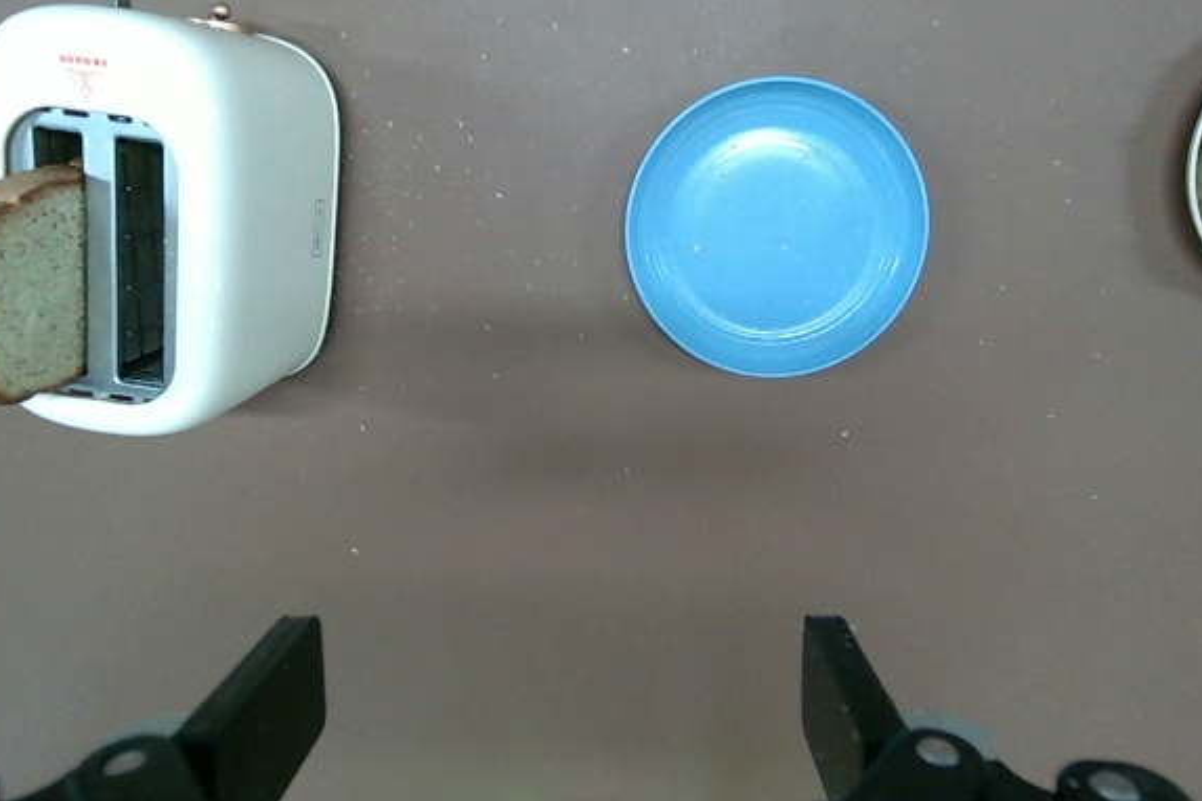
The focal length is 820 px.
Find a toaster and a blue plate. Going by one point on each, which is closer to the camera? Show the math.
Toaster: pixel (202, 122), depth: about 39.9 cm
Blue plate: pixel (775, 223), depth: about 55.0 cm
Comparison: 39.9 < 55.0
Closer to the camera: toaster
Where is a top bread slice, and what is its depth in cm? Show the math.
Location: (11, 237)
Opposite edges: (12, 177), (12, 403)
Span in the image = 403 - 177 = 226 px
Physical span: about 10.6 cm
Depth = focal length * physical span / span in the image = 820 * 10.6 / 226 = 38.5 cm
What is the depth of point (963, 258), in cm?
55.9
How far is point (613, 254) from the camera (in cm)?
56.7
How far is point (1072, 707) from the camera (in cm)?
63.0
